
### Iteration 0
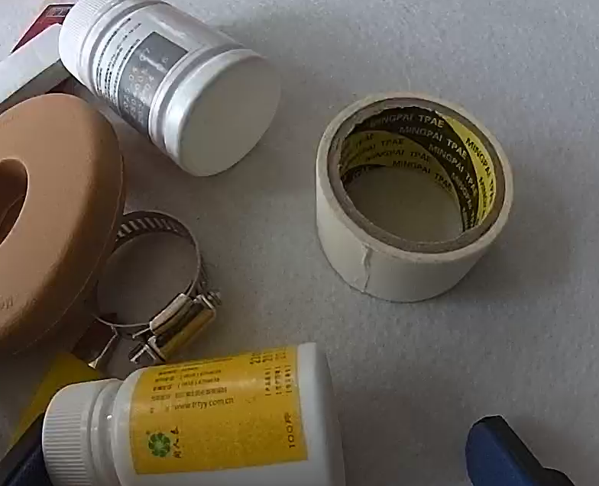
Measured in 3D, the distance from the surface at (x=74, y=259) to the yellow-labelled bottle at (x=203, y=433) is 5.4cm.

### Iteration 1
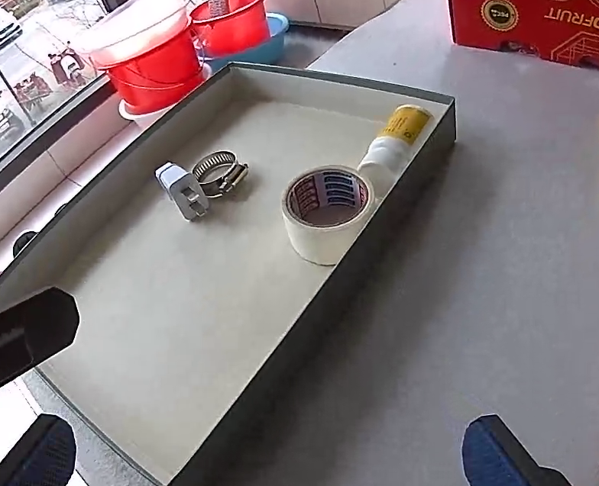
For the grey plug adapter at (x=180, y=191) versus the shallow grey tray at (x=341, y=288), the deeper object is the grey plug adapter.

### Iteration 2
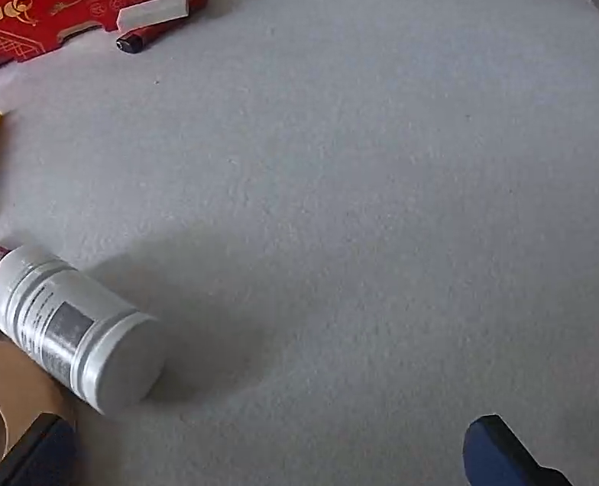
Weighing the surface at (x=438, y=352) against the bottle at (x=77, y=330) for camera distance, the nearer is the bottle at (x=77, y=330).
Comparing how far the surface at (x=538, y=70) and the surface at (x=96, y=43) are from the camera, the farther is the surface at (x=96, y=43).
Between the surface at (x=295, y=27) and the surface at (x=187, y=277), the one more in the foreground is the surface at (x=187, y=277).
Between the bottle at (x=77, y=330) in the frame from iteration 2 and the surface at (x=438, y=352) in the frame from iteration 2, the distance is 12.8cm.
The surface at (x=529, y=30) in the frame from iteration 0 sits 16.6cm from the camera.

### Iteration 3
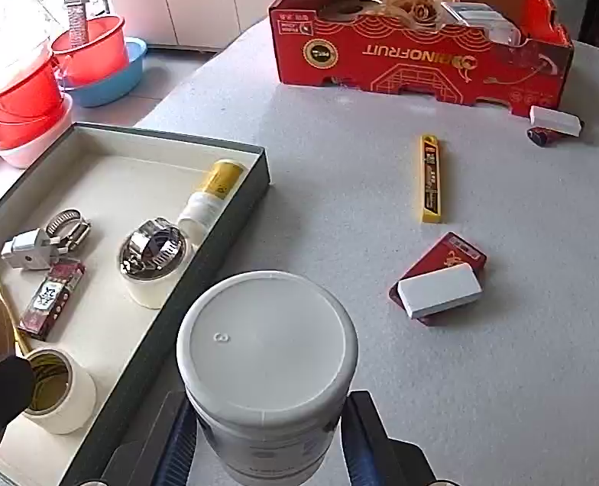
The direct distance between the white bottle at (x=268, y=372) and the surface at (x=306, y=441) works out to 2.0cm.
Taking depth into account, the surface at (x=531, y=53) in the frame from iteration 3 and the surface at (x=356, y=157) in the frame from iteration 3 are 19.4cm apart.
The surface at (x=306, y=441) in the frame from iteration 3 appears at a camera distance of 9.7cm.
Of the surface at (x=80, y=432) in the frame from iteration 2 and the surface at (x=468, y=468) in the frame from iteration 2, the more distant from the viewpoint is the surface at (x=80, y=432) in the frame from iteration 2.
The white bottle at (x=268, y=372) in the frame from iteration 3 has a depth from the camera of 9.3cm.
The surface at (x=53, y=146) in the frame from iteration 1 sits 139.7cm from the camera.
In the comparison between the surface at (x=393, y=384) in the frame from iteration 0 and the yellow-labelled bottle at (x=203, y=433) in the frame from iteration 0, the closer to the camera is the yellow-labelled bottle at (x=203, y=433) in the frame from iteration 0.
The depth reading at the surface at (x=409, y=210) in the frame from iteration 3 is 34.9cm.
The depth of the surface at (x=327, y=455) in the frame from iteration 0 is 7.8cm.
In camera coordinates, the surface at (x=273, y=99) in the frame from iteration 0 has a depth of 13.4cm.
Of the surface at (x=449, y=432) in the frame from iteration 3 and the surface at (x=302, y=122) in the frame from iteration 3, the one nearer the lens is the surface at (x=449, y=432) in the frame from iteration 3.
